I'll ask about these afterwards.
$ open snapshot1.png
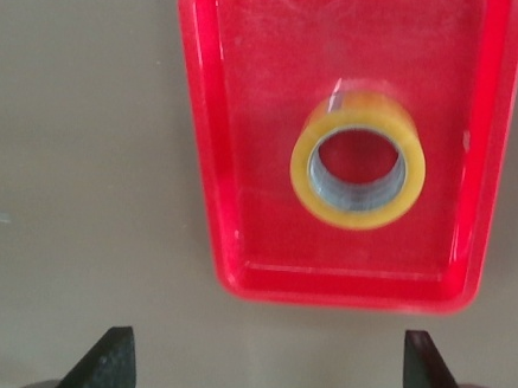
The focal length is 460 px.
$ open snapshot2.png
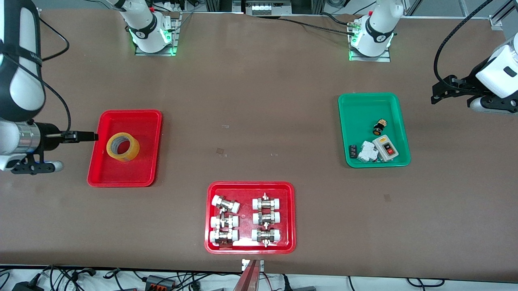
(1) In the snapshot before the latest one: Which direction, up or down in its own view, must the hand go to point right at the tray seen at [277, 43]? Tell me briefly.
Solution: Up from the camera's view.
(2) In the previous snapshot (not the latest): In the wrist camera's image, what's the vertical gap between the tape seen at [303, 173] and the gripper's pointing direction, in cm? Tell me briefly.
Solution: A correction of 3.4 centimeters up.
